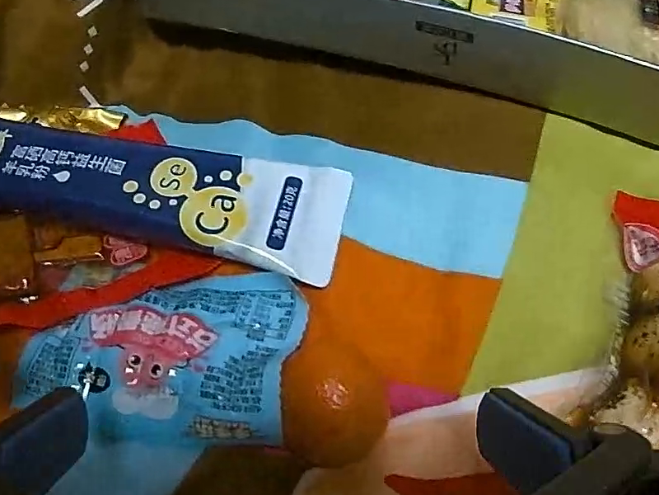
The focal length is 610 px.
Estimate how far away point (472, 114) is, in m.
0.231
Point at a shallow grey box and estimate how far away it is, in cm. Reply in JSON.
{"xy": [442, 28], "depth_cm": 21.9}
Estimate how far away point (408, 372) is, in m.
0.186
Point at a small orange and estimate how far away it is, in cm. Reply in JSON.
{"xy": [336, 407], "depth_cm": 16.2}
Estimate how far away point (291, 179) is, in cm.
20.9
